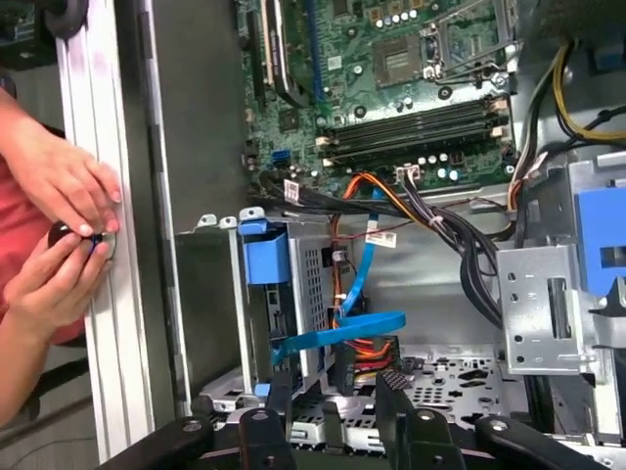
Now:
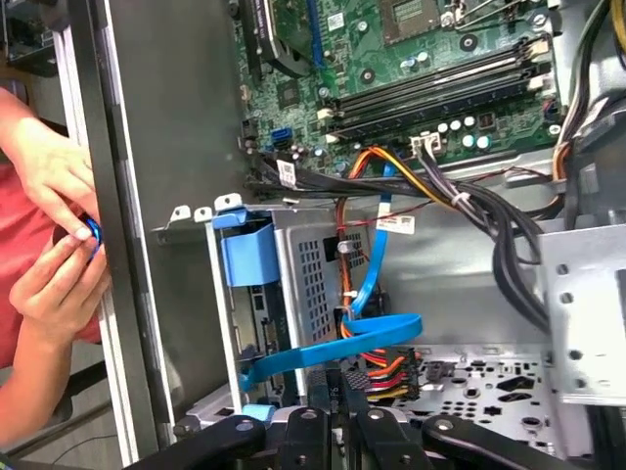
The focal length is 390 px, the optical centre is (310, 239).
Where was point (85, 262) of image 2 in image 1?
[83, 262]
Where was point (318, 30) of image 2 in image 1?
[319, 69]
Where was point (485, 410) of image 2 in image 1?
[449, 393]
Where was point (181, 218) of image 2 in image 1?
[207, 225]
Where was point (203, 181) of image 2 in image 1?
[215, 193]
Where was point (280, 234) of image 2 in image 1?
[293, 242]
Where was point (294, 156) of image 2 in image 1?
[292, 175]
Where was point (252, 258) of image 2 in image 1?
[270, 261]
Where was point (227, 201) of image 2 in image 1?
[251, 212]
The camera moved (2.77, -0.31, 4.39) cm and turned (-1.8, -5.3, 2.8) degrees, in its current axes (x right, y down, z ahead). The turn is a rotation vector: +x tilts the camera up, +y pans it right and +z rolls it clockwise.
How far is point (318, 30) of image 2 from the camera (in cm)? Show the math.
Match in image 1: (319, 69)
Lens distortion: small
Corrected for the turn = (319, 69) rotated by (1.8, 5.3, -2.8) degrees = (347, 52)
Parallax in x = 347 - 318 = 29 px
Pixels from centre = 347 - 310 = 37 px
Depth = (focal length × move right - pixels from centre × move ahead) / parallax = (390 × 2.77 - 37 × 4.39) / 29 = (1080.3 - 162.43) / 29 = 917.87 / 29 = 31.7 cm
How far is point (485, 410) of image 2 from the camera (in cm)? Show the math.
Match in image 1: (449, 393)
Lens distortion: small
Corrected for the turn = (449, 393) rotated by (1.8, 5.3, -2.8) degrees = (497, 377)
Parallax in y = 377 - 410 = -33 px
Pixels from centre = 377 - 239 = 138 px
Depth = (focal length × move down - pixels from centre × move ahead) / parallax = (390 × (-0.31) - 138 × 4.39) / (-33) = (-120.9 - 605.82) / (-33) = -726.72 / (-33) = 22.0 cm
